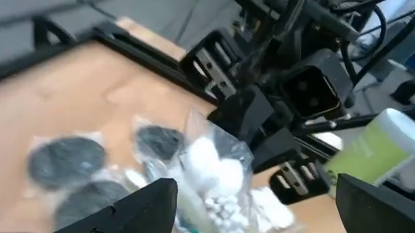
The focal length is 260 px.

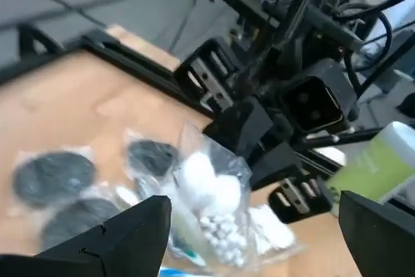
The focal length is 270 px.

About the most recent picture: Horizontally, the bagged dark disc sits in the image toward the left.
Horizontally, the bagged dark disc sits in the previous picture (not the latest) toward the left.
